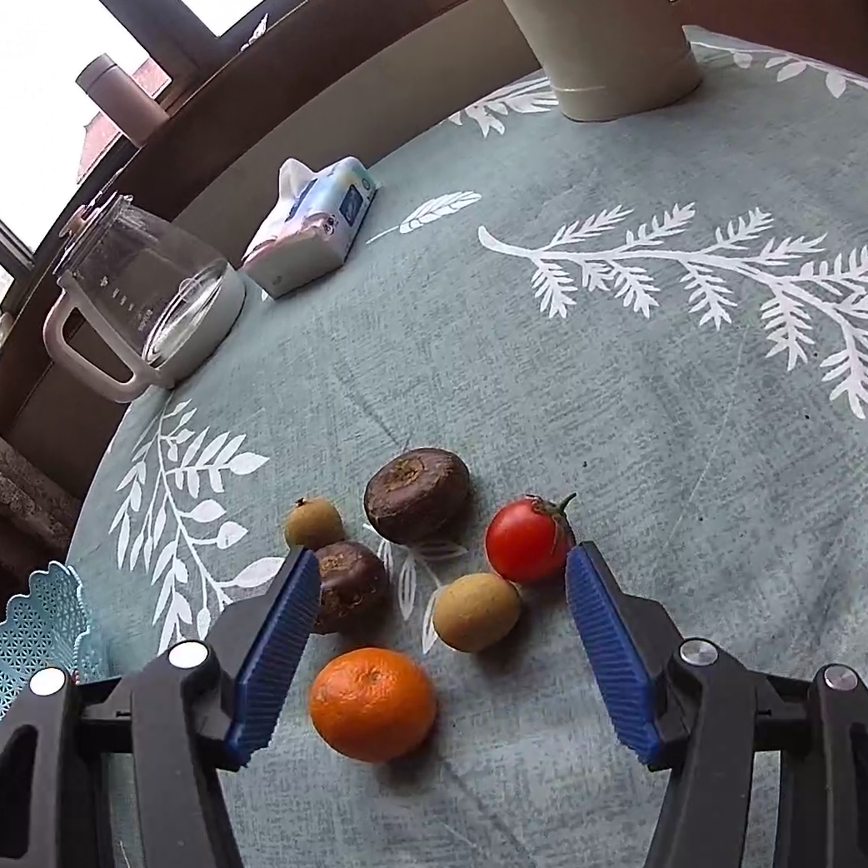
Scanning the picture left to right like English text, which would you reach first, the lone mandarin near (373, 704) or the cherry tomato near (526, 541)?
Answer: the lone mandarin
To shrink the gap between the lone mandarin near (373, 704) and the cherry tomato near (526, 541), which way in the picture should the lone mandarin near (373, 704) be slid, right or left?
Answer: right
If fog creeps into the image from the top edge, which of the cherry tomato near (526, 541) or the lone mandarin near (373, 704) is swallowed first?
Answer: the cherry tomato
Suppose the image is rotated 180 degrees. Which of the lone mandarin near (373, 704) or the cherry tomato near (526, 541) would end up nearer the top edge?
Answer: the lone mandarin
